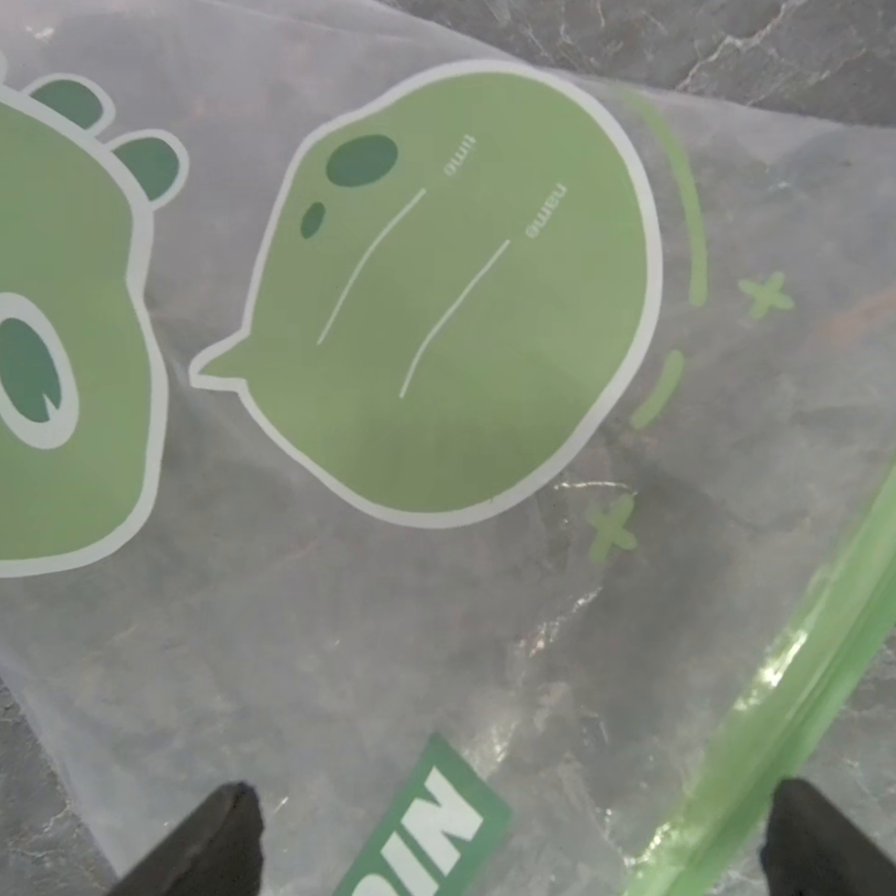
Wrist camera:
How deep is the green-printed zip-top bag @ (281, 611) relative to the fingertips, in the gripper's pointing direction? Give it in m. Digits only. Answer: 0.094
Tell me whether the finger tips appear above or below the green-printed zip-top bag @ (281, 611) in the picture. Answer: Below
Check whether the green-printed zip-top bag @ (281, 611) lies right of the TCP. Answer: No
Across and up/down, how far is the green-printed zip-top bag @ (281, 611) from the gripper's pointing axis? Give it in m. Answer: left 0.070, down 0.039
